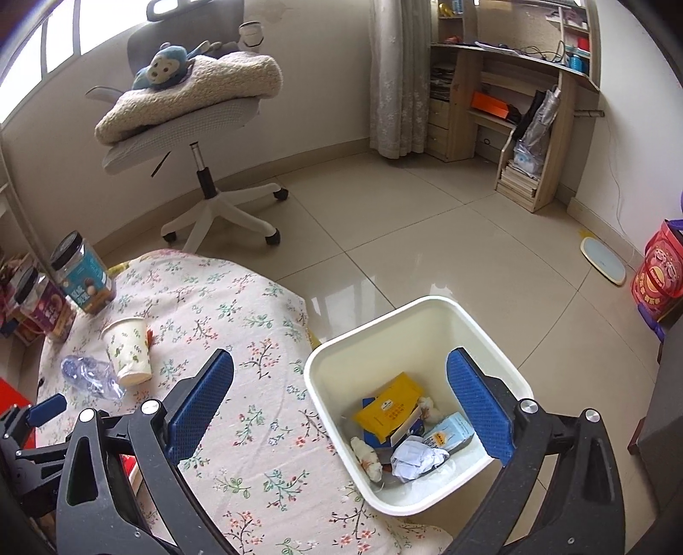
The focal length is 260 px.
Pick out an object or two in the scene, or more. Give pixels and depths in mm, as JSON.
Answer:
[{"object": "white bin", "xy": [341, 354], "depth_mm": 324}]

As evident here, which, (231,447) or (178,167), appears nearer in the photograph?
(231,447)

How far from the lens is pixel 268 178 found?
4.263ft

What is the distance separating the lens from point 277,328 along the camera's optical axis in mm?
337

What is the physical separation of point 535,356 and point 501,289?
23.6 centimetres

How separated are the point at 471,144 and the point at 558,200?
63.6 centimetres

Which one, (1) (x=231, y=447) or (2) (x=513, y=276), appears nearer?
(1) (x=231, y=447)

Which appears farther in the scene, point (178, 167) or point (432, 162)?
point (432, 162)

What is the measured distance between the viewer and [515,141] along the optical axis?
35.68 inches

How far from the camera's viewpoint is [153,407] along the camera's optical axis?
6.0 centimetres

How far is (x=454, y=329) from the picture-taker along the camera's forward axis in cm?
34.4

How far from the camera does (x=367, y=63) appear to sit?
1095 mm

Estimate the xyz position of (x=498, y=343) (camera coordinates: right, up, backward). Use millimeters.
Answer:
(396, -163, -567)

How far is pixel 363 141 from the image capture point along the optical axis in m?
1.405

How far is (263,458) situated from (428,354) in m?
0.295

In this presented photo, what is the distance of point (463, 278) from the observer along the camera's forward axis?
727 millimetres

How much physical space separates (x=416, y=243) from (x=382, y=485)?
0.716 meters

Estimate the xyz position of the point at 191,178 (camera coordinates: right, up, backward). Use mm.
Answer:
(-752, 504, -1097)
